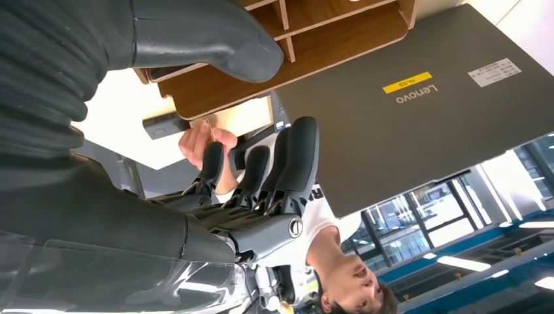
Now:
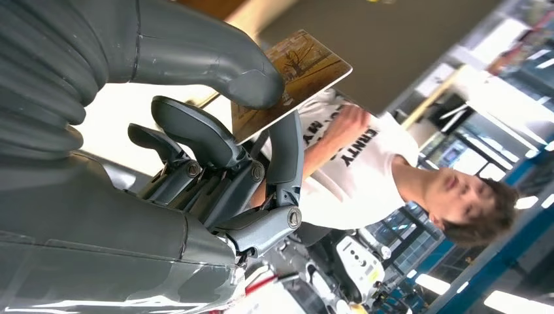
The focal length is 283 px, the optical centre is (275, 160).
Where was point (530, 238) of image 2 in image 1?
[468, 298]
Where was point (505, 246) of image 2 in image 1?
[444, 297]
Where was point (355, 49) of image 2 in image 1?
[345, 136]
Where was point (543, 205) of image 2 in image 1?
[493, 275]
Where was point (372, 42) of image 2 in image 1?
[363, 137]
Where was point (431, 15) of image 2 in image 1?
[427, 135]
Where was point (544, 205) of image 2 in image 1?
[494, 276]
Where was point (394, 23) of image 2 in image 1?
[391, 127]
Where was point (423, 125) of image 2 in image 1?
hidden
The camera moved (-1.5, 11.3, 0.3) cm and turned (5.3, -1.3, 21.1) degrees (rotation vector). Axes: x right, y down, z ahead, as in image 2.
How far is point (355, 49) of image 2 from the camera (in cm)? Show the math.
Match in image 1: (345, 136)
Lens distortion: small
Corrected for the turn = (345, 136) rotated by (-5.3, 1.3, -21.1) degrees = (343, 137)
Disparity in y = 137 − 49 = 88 px
Pixels from centre = 137 − 160 = -23 px
Depth = (focal length × move down − pixels from centre × move ahead) / disparity = (283 × 11.3 − (-23) × 0.3) / 88 = (3197.9 − (-6.9)) / 88 = 3204.8 / 88 = 36.4 cm
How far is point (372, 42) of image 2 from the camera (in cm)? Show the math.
Match in image 1: (363, 137)
Lens distortion: small
Corrected for the turn = (363, 137) rotated by (-5.3, 1.3, -21.1) degrees = (360, 131)
Disparity in y = 131 − 42 = 89 px
Pixels from centre = 131 − 160 = -29 px
Depth = (focal length × move down − pixels from centre × move ahead) / disparity = (283 × 11.3 − (-29) × 0.3) / 89 = (3197.9 − (-8.7)) / 89 = 3206.6 / 89 = 36.0 cm
